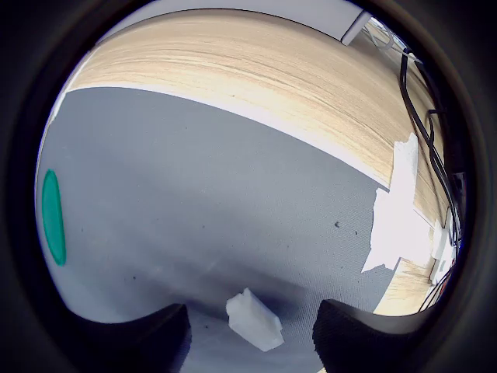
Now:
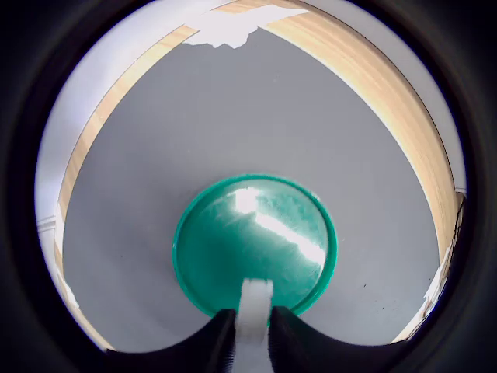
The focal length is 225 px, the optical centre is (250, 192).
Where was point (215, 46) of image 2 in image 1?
[53, 119]
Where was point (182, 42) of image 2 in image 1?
[49, 123]
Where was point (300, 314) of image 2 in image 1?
[64, 257]
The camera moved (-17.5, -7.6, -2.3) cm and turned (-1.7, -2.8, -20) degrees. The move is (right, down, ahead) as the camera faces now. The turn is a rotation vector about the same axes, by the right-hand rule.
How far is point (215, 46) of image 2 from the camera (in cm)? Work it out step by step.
Match in image 1: (53, 119)
Lens distortion: too large to triangulate
Estimated depth: about 11.1 cm
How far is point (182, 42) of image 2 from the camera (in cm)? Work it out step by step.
Match in image 1: (49, 123)
Lens distortion: too large to triangulate
Estimated depth: about 11.0 cm
